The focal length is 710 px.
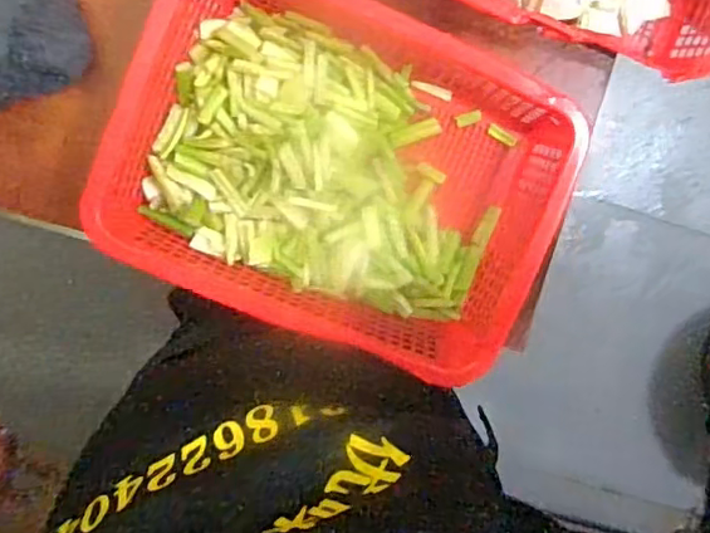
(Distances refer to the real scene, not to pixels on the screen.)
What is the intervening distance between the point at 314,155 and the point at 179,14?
15.2 centimetres

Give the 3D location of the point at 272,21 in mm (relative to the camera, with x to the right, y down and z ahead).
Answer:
(-69, -209, 609)

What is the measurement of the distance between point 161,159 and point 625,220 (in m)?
1.152

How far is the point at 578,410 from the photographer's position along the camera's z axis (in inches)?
59.58

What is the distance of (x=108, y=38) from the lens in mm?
650

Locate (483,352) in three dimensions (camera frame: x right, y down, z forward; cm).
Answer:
(11.3, 7.5, 61.6)

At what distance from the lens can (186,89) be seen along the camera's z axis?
60.4cm

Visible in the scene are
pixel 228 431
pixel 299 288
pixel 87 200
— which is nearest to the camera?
pixel 228 431

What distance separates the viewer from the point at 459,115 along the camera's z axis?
2.069 ft

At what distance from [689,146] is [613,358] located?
0.485 metres

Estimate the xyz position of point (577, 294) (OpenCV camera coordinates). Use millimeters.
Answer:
(490, 62, 1527)

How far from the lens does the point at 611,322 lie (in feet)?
4.958

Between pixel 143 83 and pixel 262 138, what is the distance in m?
0.100

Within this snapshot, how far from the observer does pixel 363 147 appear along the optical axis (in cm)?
62.7

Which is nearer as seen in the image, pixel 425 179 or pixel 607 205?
pixel 425 179

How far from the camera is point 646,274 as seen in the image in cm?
149.6

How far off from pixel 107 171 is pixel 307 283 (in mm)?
186

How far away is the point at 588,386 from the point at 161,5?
1251 mm

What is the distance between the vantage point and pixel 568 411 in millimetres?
1518

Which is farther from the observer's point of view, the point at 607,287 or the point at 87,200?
the point at 607,287

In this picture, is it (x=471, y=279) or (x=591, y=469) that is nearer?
(x=471, y=279)

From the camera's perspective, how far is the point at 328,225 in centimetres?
62.4

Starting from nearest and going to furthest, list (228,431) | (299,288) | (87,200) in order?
(228,431)
(87,200)
(299,288)
